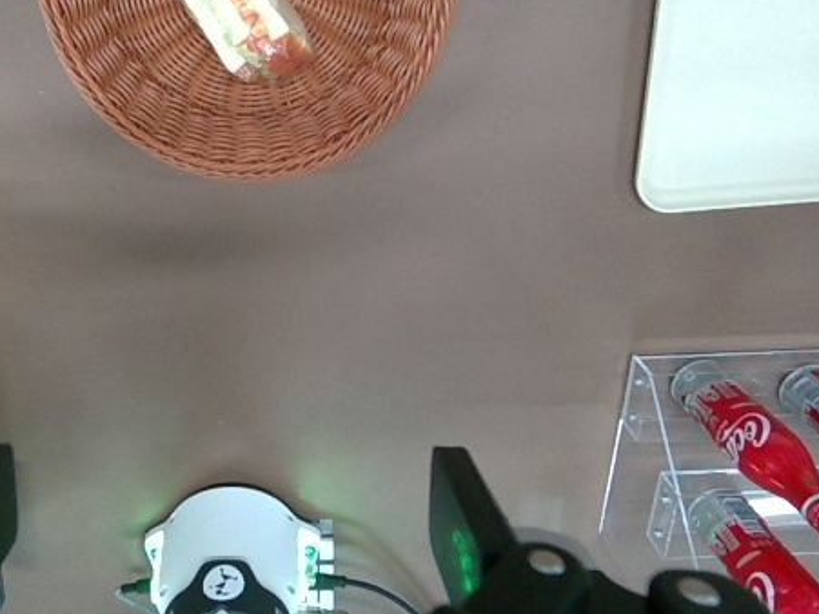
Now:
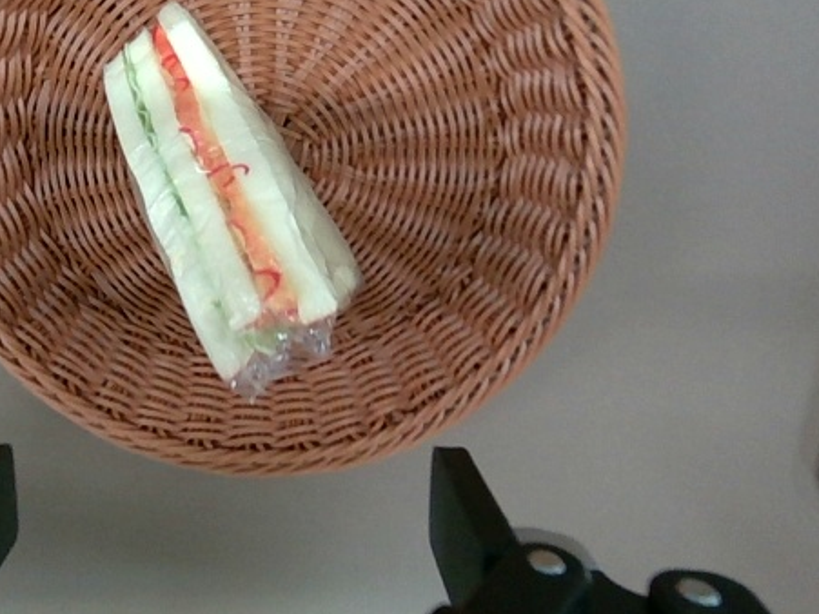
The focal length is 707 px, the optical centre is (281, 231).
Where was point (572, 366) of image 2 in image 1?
[460, 114]
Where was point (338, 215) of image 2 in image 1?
[298, 11]
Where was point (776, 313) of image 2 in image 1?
[589, 69]
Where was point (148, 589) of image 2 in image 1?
[194, 294]
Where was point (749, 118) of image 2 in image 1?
out of view
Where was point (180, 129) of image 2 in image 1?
out of view
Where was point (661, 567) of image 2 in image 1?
[534, 258]
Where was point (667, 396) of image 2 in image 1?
[524, 132]
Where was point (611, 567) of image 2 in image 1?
[500, 260]
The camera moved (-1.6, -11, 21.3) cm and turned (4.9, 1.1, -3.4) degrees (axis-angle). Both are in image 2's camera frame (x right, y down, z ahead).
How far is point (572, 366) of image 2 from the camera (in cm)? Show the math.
Same point in image 1: (460, 114)
Lens distortion: small
With the camera's turn undone = (460, 114) rotated by (-4.9, -1.1, 3.4) degrees = (449, 186)
Shift in y = 186 − 366 = -180 px
Pixels from centre = 186 − 231 = -45 px
Depth = (focal length × move down − pixels from centre × move ahead) / shift = (707 × (-11) − (-45) × 21.3) / (-180) = (-7777 − (-958.5)) / (-180) = -6818.5 / (-180) = 37.9 cm
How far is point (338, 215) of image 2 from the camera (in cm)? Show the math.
Same point in image 1: (298, 11)
Lens distortion: small
With the camera's turn undone = (298, 11) rotated by (-4.9, -1.1, 3.4) degrees = (295, 77)
Shift in y = 77 − 215 = -138 px
Pixels from centre = 77 − 231 = -154 px
Depth = (focal length × move down − pixels from centre × move ahead) / shift = (707 × (-11) − (-154) × 21.3) / (-138) = (-7777 − (-3280.2)) / (-138) = -4496.8 / (-138) = 32.6 cm
